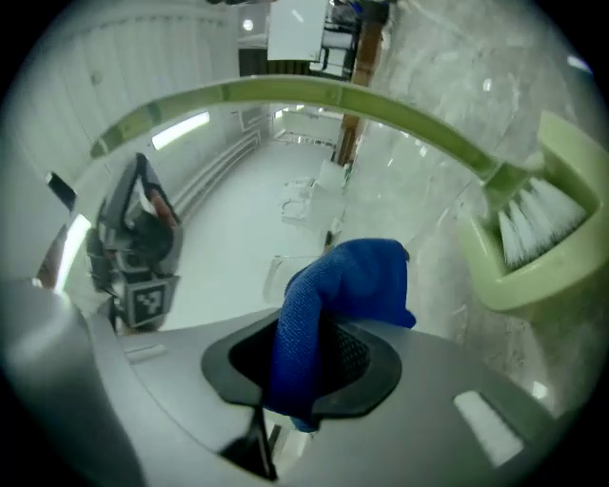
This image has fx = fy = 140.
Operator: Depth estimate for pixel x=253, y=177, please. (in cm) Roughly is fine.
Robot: 289 cm.
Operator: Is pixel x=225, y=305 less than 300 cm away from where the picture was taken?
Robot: Yes.
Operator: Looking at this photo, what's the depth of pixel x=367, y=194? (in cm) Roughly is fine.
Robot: 75 cm.
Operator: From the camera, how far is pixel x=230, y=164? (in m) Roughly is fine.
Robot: 2.83 m.
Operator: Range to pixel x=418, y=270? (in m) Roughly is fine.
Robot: 0.24 m.
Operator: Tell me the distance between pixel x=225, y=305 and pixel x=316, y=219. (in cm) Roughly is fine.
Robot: 158 cm.
